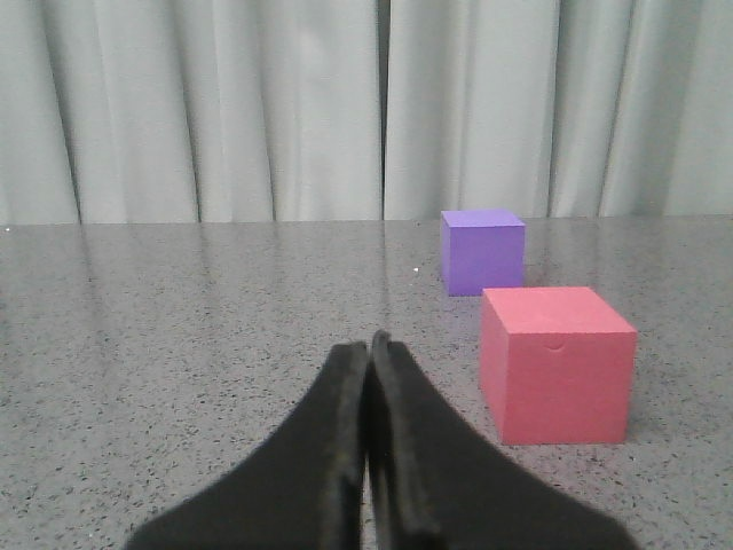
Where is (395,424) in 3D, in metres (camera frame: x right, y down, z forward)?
(0.004, 0.026, 0.084)

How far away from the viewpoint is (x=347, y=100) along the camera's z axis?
0.69 metres

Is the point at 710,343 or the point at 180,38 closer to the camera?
the point at 710,343

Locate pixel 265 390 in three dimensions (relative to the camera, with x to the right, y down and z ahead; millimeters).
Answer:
(-61, 83, 333)

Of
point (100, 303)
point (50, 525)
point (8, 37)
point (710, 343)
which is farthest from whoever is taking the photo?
point (8, 37)

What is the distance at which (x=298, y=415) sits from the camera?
87mm

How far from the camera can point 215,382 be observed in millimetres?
344

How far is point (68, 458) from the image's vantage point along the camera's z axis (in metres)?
0.28

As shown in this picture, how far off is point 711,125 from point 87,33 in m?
0.77

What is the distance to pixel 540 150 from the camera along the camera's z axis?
700mm

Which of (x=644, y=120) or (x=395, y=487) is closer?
(x=395, y=487)

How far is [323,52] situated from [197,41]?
153mm

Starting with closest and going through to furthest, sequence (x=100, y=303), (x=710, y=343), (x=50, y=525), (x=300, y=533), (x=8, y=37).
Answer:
(x=300, y=533)
(x=50, y=525)
(x=710, y=343)
(x=100, y=303)
(x=8, y=37)

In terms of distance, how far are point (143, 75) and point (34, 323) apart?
1.170 ft

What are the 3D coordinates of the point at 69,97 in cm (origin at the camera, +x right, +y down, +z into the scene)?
(-36.8, -18.7, 69.9)

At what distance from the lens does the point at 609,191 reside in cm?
72.2

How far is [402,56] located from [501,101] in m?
0.13

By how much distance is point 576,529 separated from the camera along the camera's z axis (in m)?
0.06

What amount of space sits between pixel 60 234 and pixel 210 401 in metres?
0.49

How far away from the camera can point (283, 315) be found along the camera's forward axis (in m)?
0.44

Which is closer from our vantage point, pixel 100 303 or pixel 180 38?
pixel 100 303

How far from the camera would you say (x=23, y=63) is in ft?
2.20

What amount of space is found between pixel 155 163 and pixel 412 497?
28.10 inches
